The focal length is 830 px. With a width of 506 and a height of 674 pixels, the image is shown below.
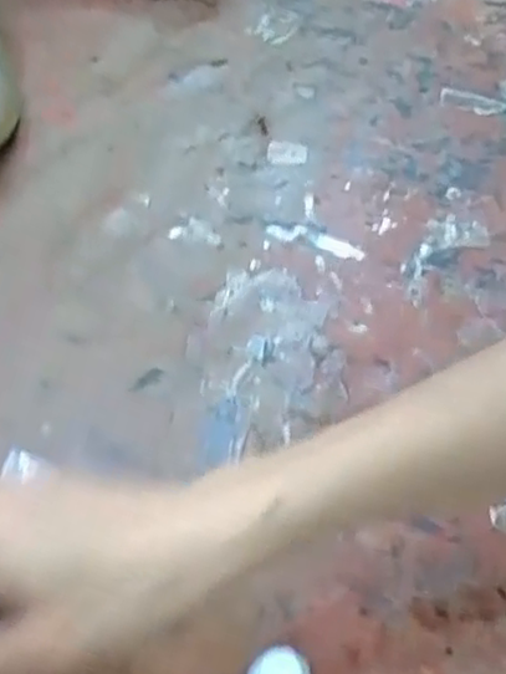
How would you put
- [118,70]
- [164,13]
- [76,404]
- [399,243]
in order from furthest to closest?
1. [164,13]
2. [118,70]
3. [399,243]
4. [76,404]

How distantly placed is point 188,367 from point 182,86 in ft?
0.86

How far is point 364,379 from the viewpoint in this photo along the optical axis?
0.45 meters

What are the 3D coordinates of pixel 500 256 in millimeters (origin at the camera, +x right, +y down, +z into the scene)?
(151, -49, 498)

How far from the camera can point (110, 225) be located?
0.54 meters

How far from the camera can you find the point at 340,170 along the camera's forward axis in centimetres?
54.9

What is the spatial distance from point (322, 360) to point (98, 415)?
4.83 inches

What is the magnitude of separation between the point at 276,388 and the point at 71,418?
0.11 metres

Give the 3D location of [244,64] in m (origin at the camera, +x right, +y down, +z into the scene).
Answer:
(-0.007, -0.217, 0.648)

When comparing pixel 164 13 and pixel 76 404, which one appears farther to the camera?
pixel 164 13

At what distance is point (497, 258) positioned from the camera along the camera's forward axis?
498 mm

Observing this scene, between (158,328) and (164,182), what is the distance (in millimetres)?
128

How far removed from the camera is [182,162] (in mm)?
570

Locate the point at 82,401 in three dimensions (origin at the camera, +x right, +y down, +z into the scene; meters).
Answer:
(-0.089, 0.033, 0.447)

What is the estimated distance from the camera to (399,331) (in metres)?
0.47

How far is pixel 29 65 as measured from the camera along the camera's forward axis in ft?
2.13

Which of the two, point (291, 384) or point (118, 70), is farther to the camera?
point (118, 70)

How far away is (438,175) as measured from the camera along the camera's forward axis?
0.55 meters

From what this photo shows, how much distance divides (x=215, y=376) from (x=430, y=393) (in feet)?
0.52

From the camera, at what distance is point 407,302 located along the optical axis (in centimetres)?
48.1

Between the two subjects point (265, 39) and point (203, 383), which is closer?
point (203, 383)

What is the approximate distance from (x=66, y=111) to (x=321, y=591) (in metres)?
0.40

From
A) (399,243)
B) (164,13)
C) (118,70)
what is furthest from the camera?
(164,13)
